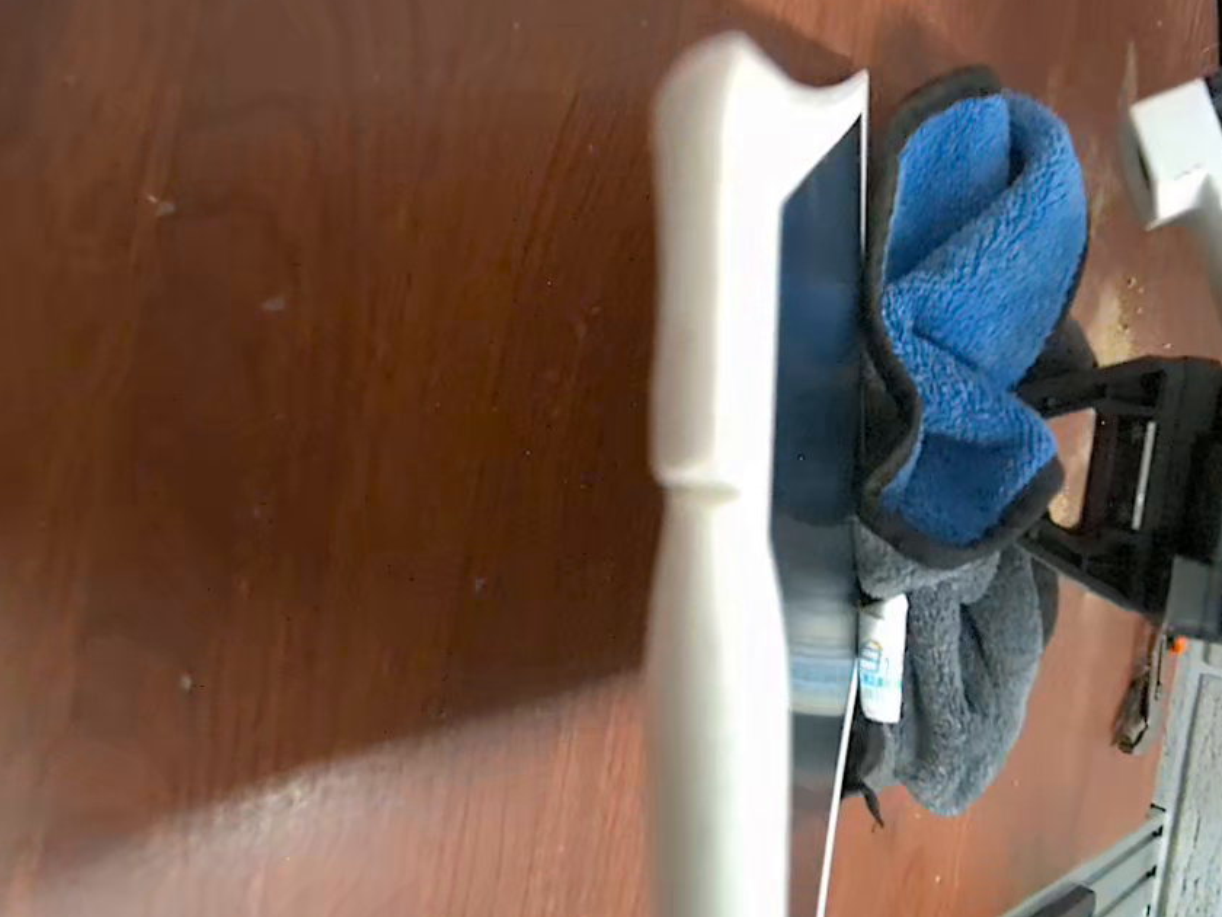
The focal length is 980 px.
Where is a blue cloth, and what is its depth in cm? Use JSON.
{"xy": [991, 223], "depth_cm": 28.6}
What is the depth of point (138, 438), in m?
0.140
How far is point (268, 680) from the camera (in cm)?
16.1
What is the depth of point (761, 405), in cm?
6.7
